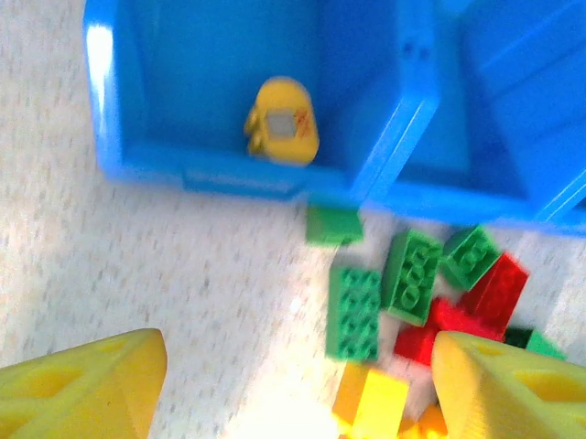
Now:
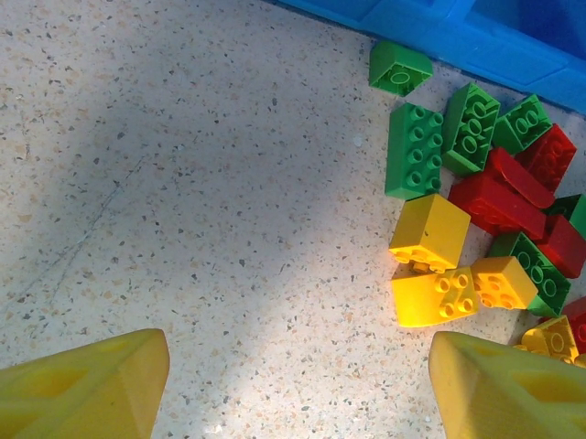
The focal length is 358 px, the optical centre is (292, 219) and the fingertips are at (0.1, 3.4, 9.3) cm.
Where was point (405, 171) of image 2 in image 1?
[339, 342]
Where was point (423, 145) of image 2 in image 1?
[358, 311]
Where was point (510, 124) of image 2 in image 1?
[455, 263]
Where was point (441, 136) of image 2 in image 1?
[380, 294]
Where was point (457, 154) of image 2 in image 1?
[397, 309]
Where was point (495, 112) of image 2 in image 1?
[438, 253]
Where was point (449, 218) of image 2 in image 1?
[384, 391]
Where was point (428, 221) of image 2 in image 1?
[362, 401]
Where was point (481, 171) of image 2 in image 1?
[423, 324]
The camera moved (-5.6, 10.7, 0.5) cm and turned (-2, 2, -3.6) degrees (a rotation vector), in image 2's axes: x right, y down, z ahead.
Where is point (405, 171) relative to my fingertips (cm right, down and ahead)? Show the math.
Match in image 1: (339, 342)
Lens distortion: small
Without the rotation = (339, 342) rotated by (2, -2, 3.6) degrees = (319, 330)
Parallax in y = 330 - 171 = 159 px
Pixels from centre = 330 - 219 = 111 px
Depth = (focal length × move down - pixels from centre × move ahead) / parallax = (358 × 10.7 - 111 × 0.5) / 159 = (3830.6 - 55.5) / 159 = 3775.1 / 159 = 23.7 cm
Right of the camera = (x - centre x) × depth / focal length = (405 - 292) × 23.7 / 358 = 7.5 cm
Down from the camera = (y - centre y) × depth / focal length = (171 - 219) × 23.7 / 358 = -3.2 cm
From the fingertips = (right, down, depth) - fingertips = (7.5, -3.2, 23.7) - (0.1, 3.4, 9.3) = (7.4, -6.6, 14.4) cm
Between the fingers? no
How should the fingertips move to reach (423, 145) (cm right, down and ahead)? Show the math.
Match in image 1: (358, 311)
Lens distortion: small
Without the rotation = (358, 311) rotated by (2, -2, 3.6) degrees = (339, 301)
Parallax in y = 301 - 145 = 156 px
Pixels from centre = 301 - 219 = 82 px
Depth = (focal length × move down - pixels from centre × move ahead) / parallax = (358 × 10.7 - 82 × 0.5) / 156 = (3830.6 - 41) / 156 = 3789.6 / 156 = 24.3 cm
Right of the camera = (x - centre x) × depth / focal length = (423 - 292) × 24.3 / 358 = 8.9 cm
Down from the camera = (y - centre y) × depth / focal length = (145 - 219) × 24.3 / 358 = -5.0 cm
From the fingertips = (right, down, depth) - fingertips = (8.9, -5.0, 24.3) - (0.1, 3.4, 9.3) = (8.8, -8.4, 15.0) cm
Between the fingers? no
